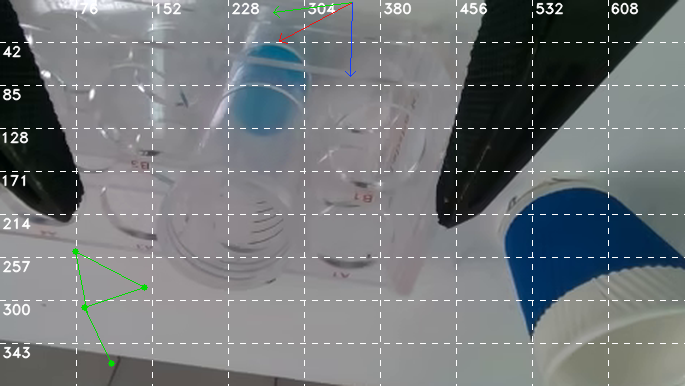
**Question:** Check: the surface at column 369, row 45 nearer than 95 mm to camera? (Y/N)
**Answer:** N.

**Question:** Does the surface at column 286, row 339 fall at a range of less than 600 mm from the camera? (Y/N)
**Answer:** Y.

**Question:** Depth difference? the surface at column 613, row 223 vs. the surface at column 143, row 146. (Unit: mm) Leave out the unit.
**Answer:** 60

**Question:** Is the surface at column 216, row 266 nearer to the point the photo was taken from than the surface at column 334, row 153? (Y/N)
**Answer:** Y.

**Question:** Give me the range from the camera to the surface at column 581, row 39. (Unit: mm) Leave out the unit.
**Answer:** 72

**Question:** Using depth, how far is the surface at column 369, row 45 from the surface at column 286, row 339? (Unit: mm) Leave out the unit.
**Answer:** 199

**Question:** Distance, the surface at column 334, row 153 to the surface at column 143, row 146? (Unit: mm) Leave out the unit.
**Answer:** 63

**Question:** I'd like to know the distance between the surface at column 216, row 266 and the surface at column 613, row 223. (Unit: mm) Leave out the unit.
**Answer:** 176

